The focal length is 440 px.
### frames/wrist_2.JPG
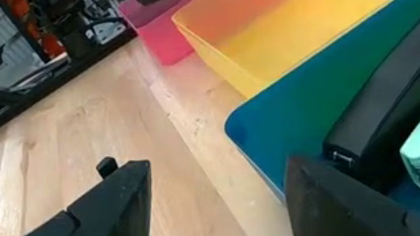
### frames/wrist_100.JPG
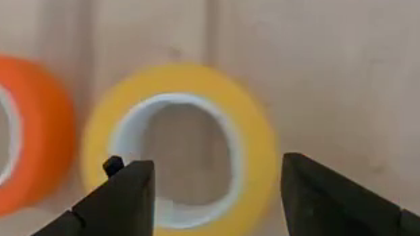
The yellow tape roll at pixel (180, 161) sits 16.1 centimetres from the camera.
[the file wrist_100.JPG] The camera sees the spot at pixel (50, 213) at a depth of 17.1 centimetres.
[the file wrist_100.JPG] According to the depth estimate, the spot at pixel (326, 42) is 15.3 centimetres from the camera.
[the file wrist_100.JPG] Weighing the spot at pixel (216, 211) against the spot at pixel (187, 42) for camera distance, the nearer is the spot at pixel (216, 211).
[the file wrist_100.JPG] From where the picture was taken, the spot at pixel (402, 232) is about 6.9 centimetres away.
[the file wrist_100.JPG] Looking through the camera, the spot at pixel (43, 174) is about 15.1 centimetres away.
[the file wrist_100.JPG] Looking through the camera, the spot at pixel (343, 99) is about 15.2 centimetres away.
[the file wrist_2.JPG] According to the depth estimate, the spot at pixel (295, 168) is 10.1 centimetres from the camera.
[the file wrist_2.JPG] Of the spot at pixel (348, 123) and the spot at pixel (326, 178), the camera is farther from the spot at pixel (348, 123).
